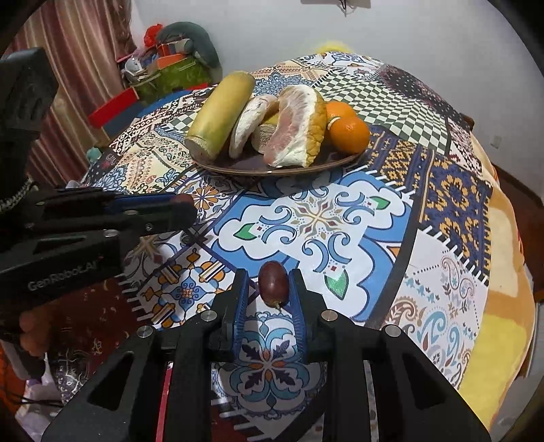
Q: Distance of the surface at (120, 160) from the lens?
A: roughly 24.8 cm
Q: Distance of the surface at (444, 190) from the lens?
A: roughly 15.0 cm
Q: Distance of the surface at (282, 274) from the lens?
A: roughly 11.5 cm
